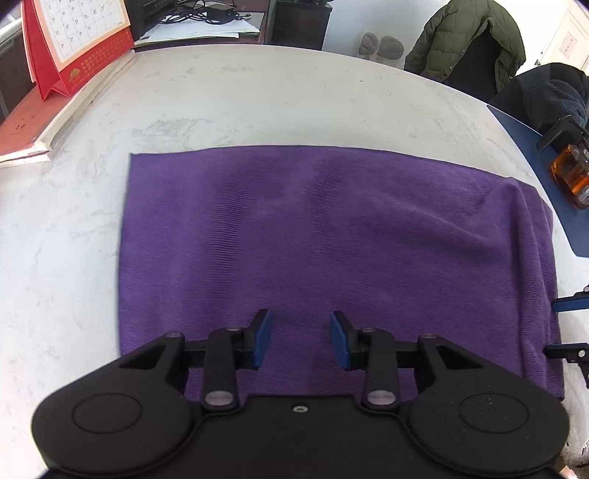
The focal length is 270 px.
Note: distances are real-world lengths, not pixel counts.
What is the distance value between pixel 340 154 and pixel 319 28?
152.9 cm

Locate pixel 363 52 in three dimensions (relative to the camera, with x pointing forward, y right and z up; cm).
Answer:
(149.9, 43.6, 137.5)

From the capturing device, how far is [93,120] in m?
0.238

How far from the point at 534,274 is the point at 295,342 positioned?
23.4 cm

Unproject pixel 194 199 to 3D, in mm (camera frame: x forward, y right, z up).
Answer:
(192, -79, 39)

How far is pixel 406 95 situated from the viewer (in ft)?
1.175

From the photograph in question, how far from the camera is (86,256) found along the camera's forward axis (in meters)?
0.165

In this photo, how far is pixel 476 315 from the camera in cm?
17.1

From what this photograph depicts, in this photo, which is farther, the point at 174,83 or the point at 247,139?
the point at 174,83

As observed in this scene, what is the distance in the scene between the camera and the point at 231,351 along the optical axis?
0.273 feet

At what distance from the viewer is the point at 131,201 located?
0.624ft

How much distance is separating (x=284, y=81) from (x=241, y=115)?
4.16 inches

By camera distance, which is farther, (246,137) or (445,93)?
(445,93)

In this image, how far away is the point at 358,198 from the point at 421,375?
0.142m

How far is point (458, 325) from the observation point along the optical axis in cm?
16.7

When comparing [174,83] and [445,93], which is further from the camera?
[445,93]

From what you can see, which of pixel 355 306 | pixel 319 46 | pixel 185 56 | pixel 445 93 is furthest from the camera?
pixel 319 46

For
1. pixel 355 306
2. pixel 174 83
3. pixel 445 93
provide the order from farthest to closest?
pixel 445 93
pixel 174 83
pixel 355 306

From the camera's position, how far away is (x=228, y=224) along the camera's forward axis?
17.7cm

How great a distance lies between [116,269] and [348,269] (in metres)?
0.164

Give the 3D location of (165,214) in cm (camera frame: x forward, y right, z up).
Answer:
(18.8, -10.2, 2.7)

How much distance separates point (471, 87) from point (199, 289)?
135.5cm

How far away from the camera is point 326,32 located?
54.29 inches
